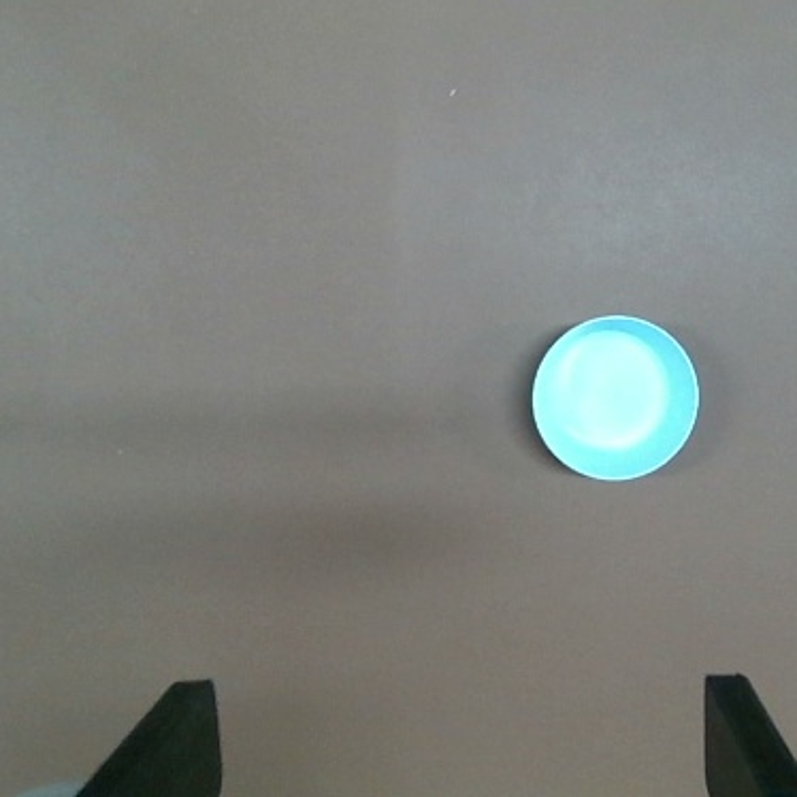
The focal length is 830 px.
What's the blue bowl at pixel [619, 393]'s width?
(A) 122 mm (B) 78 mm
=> A
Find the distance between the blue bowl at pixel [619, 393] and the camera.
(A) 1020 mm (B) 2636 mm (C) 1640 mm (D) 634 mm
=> D
